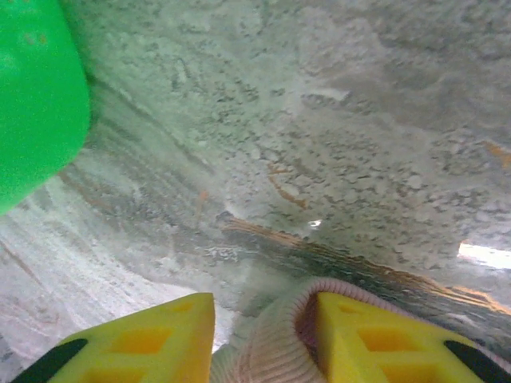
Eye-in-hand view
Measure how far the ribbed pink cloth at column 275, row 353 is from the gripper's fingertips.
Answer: It's 0.013 m.
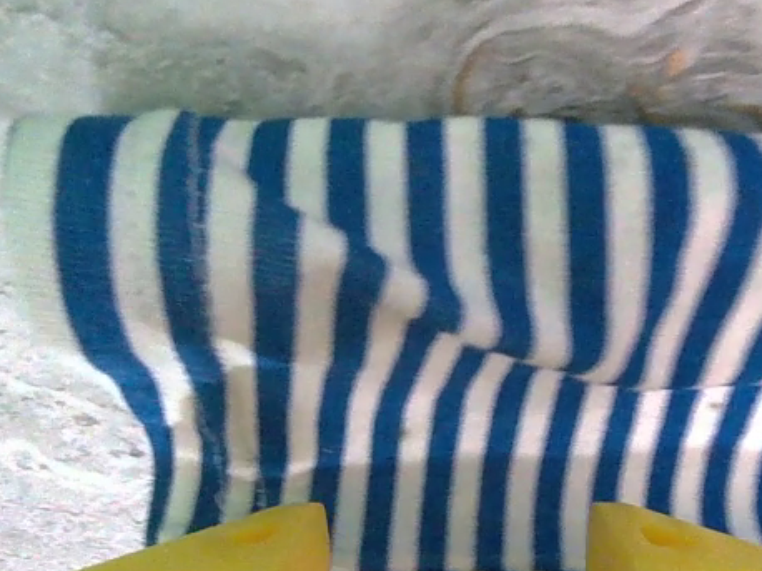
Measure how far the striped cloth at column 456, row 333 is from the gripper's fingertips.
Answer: It's 0.030 m.
